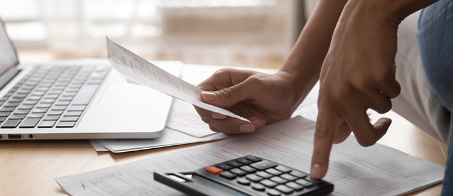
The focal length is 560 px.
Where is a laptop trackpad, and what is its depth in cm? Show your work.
Position in the image: (127, 94)
Endpoints: (102, 94), (160, 93)
Size in pixels = √((160 − 102)² + (94 − 93)²) = 58 px
Physical size ≈ 8.4 cm
Distance = focal length × physical size ÷ size in pixels = 560 × 8.4 ÷ 58 = 81.1 cm
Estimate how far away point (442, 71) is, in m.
0.63
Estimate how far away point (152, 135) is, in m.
0.66
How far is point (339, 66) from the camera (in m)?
0.56
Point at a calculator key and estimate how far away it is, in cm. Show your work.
Position in the image: (263, 165)
Endpoints: (250, 165), (276, 164)
Size in pixels = √((276 − 250)² + (165 − 164)²) = 26 px
Physical size ≈ 2.6 cm
Distance = focal length × physical size ÷ size in pixels = 560 × 2.6 ÷ 26 = 56.0 cm
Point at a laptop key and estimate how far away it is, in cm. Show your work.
Position in the image: (85, 94)
Endpoints: (73, 104), (98, 84)
Size in pixels = √((98 − 73)² + (104 − 84)²) = 32 px
Physical size ≈ 4.5 cm
Distance = focal length × physical size ÷ size in pixels = 560 × 4.5 ÷ 32 = 78.8 cm
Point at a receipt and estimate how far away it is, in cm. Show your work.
Position in the image: (157, 78)
Endpoints: (107, 51), (249, 121)
Size in pixels = √((249 − 107)² + (121 − 51)²) = 158 px
Physical size ≈ 17.4 cm
Distance = focal length × physical size ÷ size in pixels = 560 × 17.4 ÷ 158 = 61.7 cm
